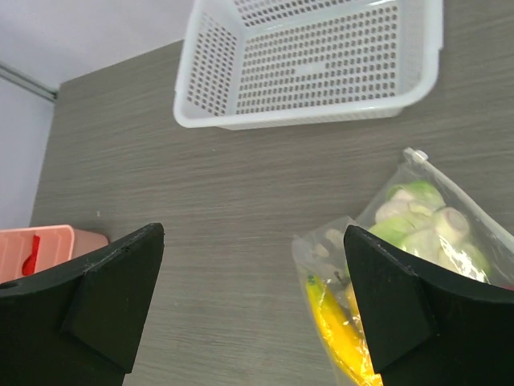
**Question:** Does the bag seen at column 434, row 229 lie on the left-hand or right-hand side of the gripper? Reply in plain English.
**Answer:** Aligning the TCP with the bag seen at column 434, row 229 requires a shift to the right.

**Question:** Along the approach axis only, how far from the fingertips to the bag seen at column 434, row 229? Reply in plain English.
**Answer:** Projected onto the approach axis, the distance from the fingertips to the bag seen at column 434, row 229 comes to 3.2 in.

